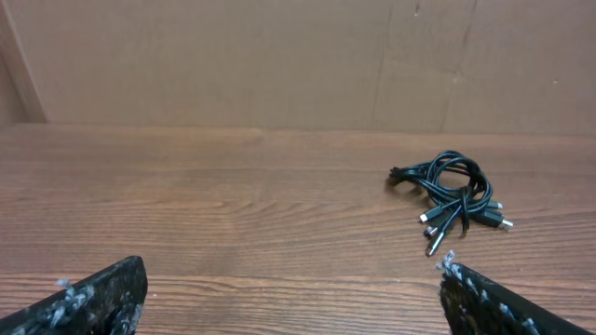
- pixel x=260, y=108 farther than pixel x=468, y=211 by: 24 centimetres
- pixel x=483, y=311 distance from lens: 8 centimetres
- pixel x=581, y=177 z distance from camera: 48 centimetres
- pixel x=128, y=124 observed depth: 62 centimetres
